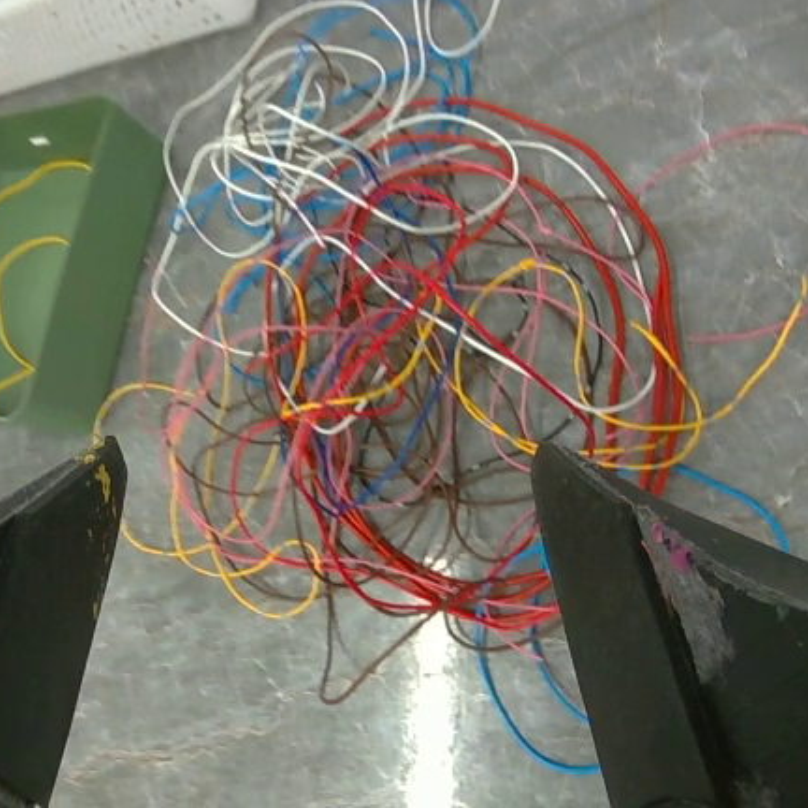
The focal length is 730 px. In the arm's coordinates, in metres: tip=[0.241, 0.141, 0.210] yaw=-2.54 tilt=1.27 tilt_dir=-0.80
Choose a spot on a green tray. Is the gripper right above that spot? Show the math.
Green tray: at (64, 294)
Going straight down, the gripper lands at: (548, 550)
Gap right in the picture ≈ -0.238 m
Gap up in the picture ≈ 0.149 m
Picture right, in the arm's axes = (cos(yaw), sin(yaw)) = (cos(-2.54), sin(-2.54)) = (-0.824, -0.566)
Picture up, in the arm's axes = (-sin(yaw), cos(yaw)) = (0.566, -0.824)
Move = gap right × picture right + gap up × picture up = -0.238 × (-0.824, -0.566) + 0.149 × (0.566, -0.824) = (0.280, 0.012) m
New position = tip + move = (0.241, 0.141) + (0.280, 0.012) = (0.521, 0.153) m
Length of the move = √(0.280² + 0.012²) = 0.280 m
Lined up (within 0.02 m)? 0.280 ≥ 0.02, so no
